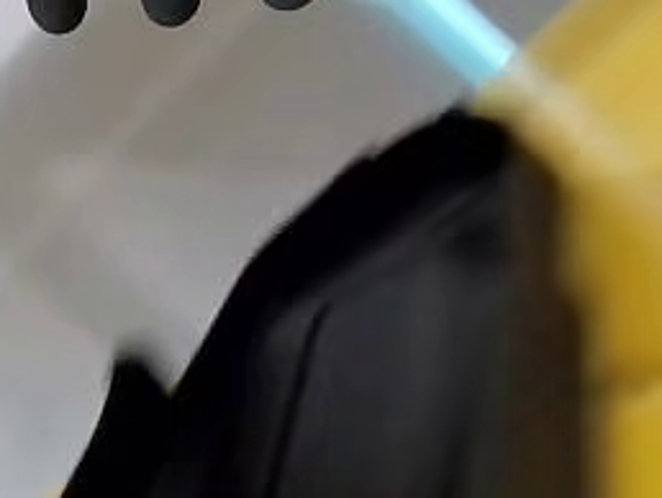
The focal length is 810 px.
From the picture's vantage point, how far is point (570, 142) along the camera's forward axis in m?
0.336

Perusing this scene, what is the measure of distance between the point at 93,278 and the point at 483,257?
526mm

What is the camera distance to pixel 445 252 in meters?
0.282

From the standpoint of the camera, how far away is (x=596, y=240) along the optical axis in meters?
0.298

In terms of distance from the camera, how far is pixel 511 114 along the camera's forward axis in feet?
1.137

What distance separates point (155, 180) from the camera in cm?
72.3

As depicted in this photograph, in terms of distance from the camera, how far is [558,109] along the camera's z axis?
354mm

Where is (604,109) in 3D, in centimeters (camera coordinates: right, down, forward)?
(10.1, -5.5, 34.0)

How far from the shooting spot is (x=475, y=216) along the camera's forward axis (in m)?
0.281

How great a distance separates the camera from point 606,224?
300 mm

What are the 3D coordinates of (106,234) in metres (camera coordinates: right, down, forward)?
(-0.203, -0.010, 0.726)

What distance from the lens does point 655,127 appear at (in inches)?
12.61

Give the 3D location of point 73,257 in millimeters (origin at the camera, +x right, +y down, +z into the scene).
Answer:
(-235, 11, 724)
